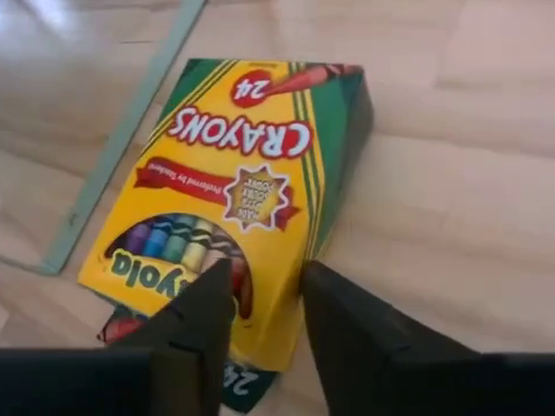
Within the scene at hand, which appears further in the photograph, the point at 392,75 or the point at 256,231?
the point at 392,75

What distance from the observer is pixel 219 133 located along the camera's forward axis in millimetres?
119

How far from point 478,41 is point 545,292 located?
8.8cm

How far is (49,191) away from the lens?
17.0cm

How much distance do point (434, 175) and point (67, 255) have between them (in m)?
0.145

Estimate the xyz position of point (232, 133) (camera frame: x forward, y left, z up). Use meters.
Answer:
(0.117, 0.014, 0.023)

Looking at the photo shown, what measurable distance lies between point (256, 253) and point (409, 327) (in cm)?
4.4

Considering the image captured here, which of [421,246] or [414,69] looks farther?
[414,69]

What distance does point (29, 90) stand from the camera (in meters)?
0.208

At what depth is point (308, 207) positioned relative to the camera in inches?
4.01

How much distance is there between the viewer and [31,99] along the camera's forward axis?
0.204 meters

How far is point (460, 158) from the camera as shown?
0.406 feet

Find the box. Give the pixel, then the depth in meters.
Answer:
(243,184), 0.109 meters

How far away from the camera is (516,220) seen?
0.112 m

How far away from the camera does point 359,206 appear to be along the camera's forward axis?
4.99 inches

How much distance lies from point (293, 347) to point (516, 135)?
93mm

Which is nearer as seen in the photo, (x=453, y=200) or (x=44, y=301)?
(x=453, y=200)

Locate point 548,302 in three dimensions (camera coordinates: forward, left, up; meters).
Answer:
(0.103, -0.069, -0.024)
